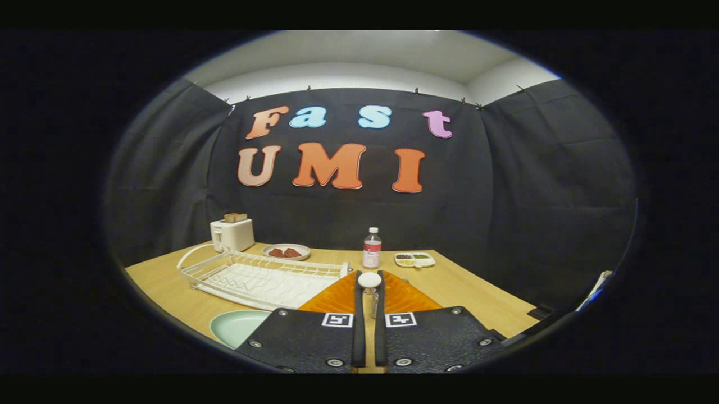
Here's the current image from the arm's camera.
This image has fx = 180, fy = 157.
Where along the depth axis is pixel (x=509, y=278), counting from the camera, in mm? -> 662 millimetres
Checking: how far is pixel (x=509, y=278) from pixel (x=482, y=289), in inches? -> 20.5 inches
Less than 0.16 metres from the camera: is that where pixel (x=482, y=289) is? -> Nope
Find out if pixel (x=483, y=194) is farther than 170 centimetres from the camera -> Nope
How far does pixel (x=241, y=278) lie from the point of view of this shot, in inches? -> 16.8 inches
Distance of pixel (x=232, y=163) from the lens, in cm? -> 87.1 centimetres
